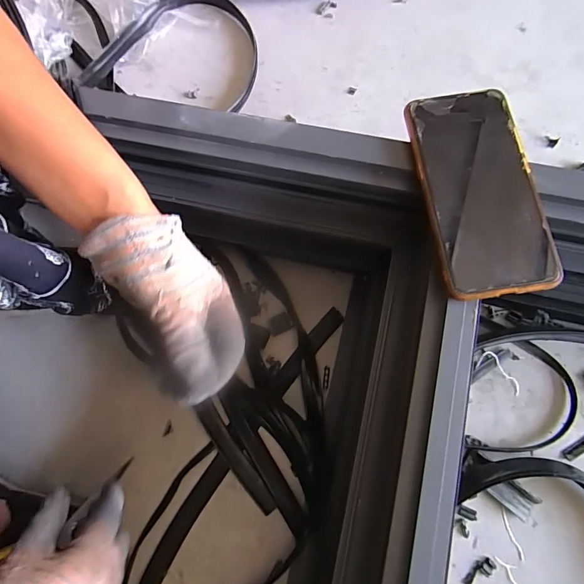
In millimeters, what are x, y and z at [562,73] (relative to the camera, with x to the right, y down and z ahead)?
(408, -330, 571)

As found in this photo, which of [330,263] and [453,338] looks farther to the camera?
[330,263]

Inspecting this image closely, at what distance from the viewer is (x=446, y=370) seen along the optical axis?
0.860ft

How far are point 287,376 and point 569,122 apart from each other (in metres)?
0.55

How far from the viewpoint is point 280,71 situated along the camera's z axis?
0.58 meters

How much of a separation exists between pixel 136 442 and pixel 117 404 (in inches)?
2.12

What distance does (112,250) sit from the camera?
0.24m

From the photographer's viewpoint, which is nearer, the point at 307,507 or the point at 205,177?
the point at 205,177

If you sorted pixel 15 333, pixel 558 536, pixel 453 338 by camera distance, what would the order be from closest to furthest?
pixel 453 338 → pixel 558 536 → pixel 15 333

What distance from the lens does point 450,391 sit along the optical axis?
0.26m

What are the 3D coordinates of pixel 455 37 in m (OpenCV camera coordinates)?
(0.254, -0.394, 0.585)

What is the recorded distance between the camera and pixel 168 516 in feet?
1.46

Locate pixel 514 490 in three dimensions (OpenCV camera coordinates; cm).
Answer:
(25.5, 22.8, 43.4)

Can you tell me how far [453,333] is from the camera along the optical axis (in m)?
0.26

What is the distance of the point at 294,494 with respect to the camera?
0.44 m

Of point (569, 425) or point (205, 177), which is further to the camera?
point (569, 425)

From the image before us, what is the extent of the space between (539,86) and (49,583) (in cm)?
78.9

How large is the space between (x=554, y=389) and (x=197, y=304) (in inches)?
17.81

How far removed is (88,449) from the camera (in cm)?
46.5

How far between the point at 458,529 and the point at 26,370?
0.58 m

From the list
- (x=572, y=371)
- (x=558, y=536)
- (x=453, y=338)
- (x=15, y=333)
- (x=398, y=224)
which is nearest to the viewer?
(x=453, y=338)

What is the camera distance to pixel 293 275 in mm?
521

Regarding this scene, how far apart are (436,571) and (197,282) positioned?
0.773ft
